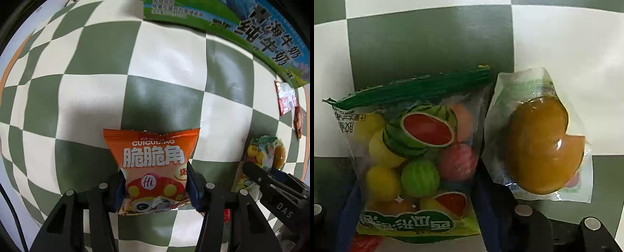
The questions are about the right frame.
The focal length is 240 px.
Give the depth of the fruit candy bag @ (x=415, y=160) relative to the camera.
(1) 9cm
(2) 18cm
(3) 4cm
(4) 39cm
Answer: (1) 9cm
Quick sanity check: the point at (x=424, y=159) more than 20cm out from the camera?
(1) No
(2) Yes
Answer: (1) No
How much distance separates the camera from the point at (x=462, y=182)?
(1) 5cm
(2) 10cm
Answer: (2) 10cm
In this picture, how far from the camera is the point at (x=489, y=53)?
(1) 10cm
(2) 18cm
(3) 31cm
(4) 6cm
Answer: (1) 10cm
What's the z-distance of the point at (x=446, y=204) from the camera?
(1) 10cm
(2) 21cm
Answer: (1) 10cm
